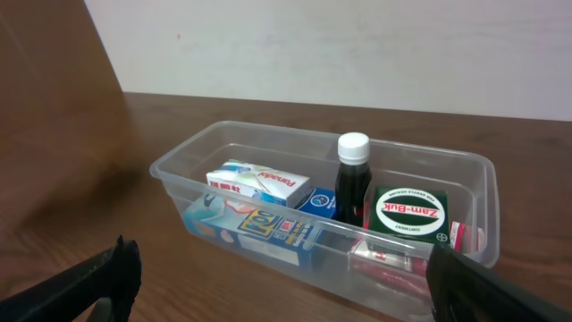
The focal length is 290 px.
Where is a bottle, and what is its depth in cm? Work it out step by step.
Position in the image: (354, 173)
Endpoints: (337, 178), (370, 180)
Size in the image = √((370 - 337)² + (180 - 178)²) = 33 px
True size ≈ 3.2 cm
Depth = focal length · true size / size in the image = 290 · 3.2 / 33 = 28.1 cm
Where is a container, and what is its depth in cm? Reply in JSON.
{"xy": [292, 150], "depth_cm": 35.8}
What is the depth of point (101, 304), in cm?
8.3
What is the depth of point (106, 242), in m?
0.367
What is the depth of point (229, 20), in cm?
66.1
